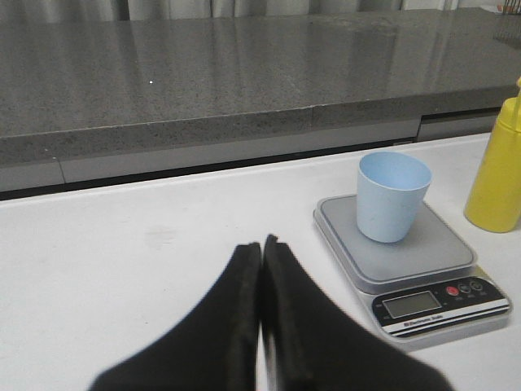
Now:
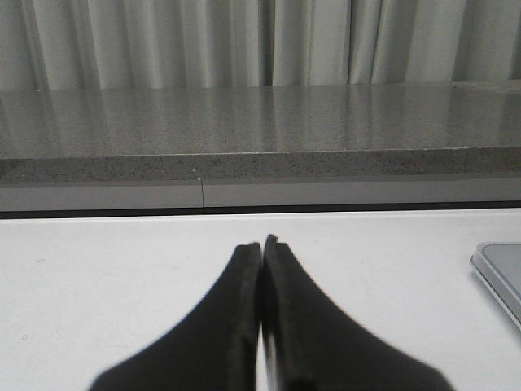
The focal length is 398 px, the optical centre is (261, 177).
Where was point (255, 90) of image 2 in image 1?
[110, 27]
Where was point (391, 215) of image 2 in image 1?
[254, 171]
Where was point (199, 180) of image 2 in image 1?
[55, 158]
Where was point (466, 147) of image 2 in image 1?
[312, 106]
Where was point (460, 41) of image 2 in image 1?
out of view
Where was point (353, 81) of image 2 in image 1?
[217, 14]
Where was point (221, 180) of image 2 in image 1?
[80, 155]
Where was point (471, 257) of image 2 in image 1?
[314, 212]
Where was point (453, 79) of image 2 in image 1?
[310, 11]
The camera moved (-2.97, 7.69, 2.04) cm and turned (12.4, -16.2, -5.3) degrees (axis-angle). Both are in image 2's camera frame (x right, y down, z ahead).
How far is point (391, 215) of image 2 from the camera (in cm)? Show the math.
Same point in image 1: (254, 171)
Lens distortion: small
Without the rotation = (254, 171) rotated by (-12.4, 16.2, 5.3) degrees = (367, 265)
Disparity in y = 265 − 215 = 50 px
Pixels from centre = 265 − 177 = 88 px
Depth = (focal length × move down − pixels from centre × move ahead) / disparity = (398 × 7.69 − 88 × 2.04) / 50 = (3060.62 − 179.52) / 50 = 2881.1 / 50 = 57.6 cm
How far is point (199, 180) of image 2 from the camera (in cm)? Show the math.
Same point in image 1: (55, 158)
Lens distortion: small
Without the rotation = (55, 158) rotated by (-12.4, 16.2, 5.3) degrees = (180, 230)
Disparity in y = 230 − 180 = 50 px
Pixels from centre = 230 − 177 = 53 px
Depth = (focal length × move down − pixels from centre × move ahead) / disparity = (398 × 7.69 − 53 × 2.04) / 50 = (3060.62 − 108.12) / 50 = 2952.5 / 50 = 59.0 cm
